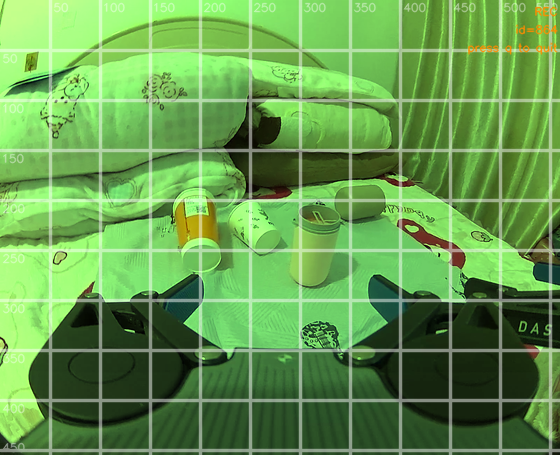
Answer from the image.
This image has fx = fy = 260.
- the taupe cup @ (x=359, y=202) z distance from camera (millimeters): 560
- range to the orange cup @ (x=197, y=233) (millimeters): 375
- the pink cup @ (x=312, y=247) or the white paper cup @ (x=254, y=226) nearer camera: pink cup
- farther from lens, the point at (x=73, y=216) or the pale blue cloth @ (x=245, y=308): point at (x=73, y=216)
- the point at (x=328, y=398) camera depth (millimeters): 45
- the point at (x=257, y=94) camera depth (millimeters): 656
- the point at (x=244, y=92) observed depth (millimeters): 510
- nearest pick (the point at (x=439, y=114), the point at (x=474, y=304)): point at (x=474, y=304)
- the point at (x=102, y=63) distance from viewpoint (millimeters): 671
